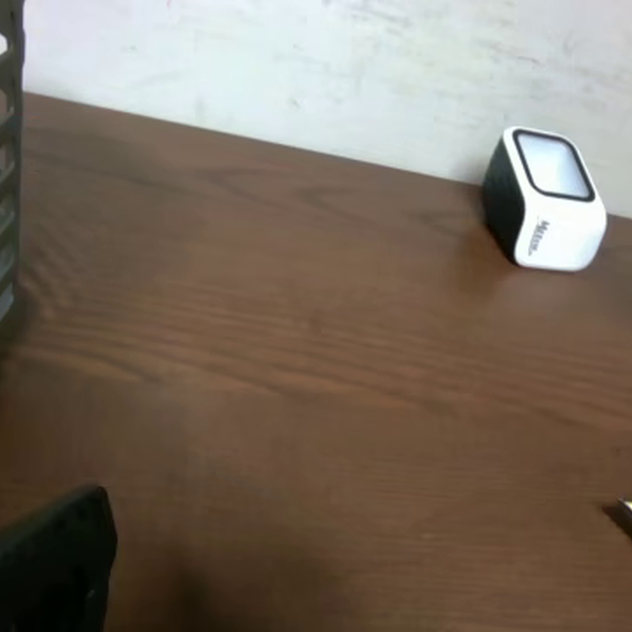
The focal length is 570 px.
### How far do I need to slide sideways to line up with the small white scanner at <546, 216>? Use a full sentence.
The sideways correction needed to align the end effector with the small white scanner at <546, 216> is 14.0 cm to the right.

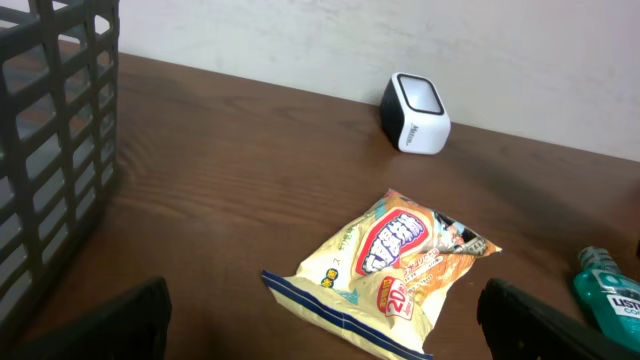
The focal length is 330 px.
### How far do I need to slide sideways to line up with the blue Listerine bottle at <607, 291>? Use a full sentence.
The sideways correction needed to align the end effector with the blue Listerine bottle at <607, 291> is 29.6 cm to the right.

